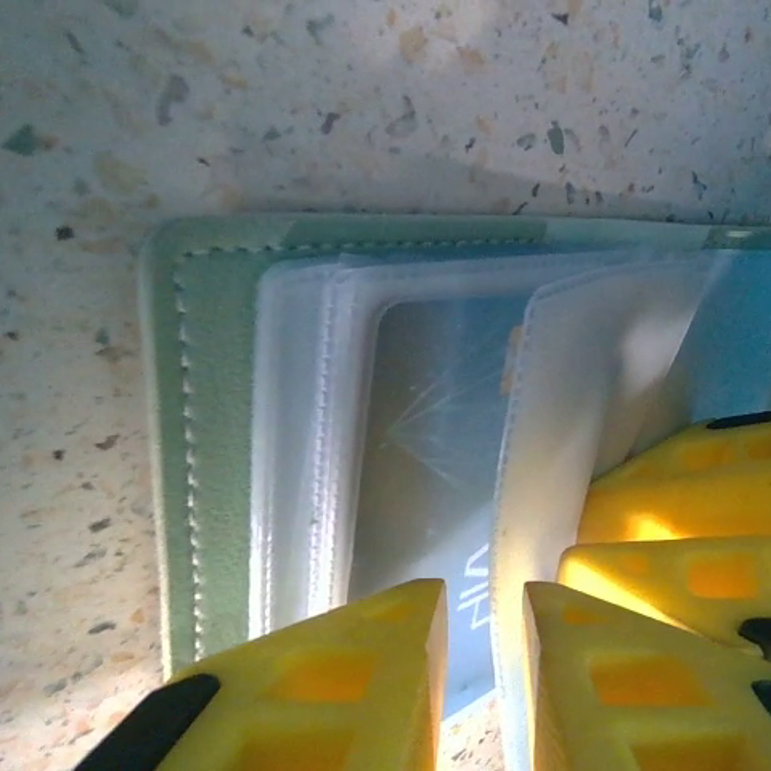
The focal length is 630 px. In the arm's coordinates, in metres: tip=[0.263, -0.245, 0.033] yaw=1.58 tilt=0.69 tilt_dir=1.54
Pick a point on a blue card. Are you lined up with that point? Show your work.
Blue card: pixel (429, 418)
Going straight down, the gripper lands at: (431, 563)
Gap right in the picture ~ 0.002 m
Gap up in the picture ~ 0.026 m
Picture right, in the arm's axes = (cos(yaw), sin(yaw)) = (cos(1.58), sin(1.58)) = (-0.009, 1.000)
Picture up, in the arm's axes = (-sin(yaw), cos(yaw)) = (-1.000, -0.009)
Move = gap right * picture right + gap up * picture up = 0.002 * (-0.009, 1.000) + 0.026 * (-1.000, -0.009) = (-0.026, 0.002) m
Target = tip + move = (0.263, -0.245) + (-0.026, 0.002) = (0.237, -0.243) m
Distance to move = sqrt((-0.026)**2 + 0.002**2) = 0.026 m
Lined up (within 0.02 m)? 0.026 >= 0.02, so no
